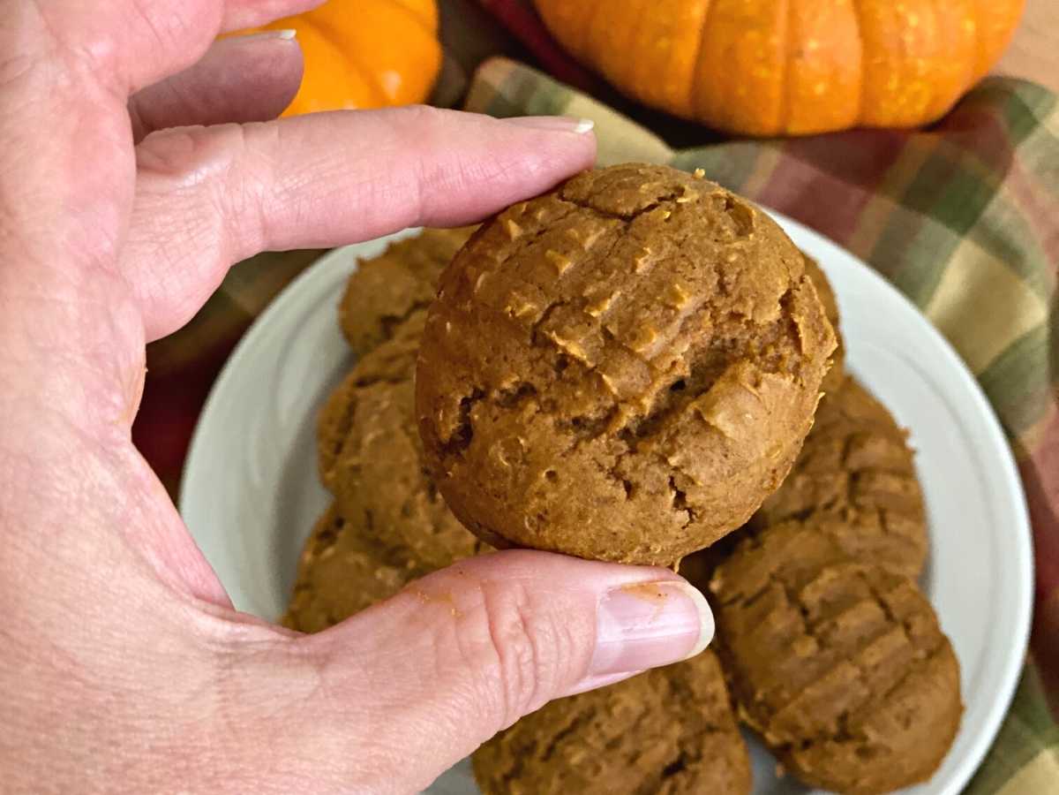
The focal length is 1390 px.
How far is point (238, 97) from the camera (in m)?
0.263
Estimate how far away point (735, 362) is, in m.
0.189
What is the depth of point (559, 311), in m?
0.190
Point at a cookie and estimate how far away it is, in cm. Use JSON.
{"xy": [619, 366], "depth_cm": 18.7}
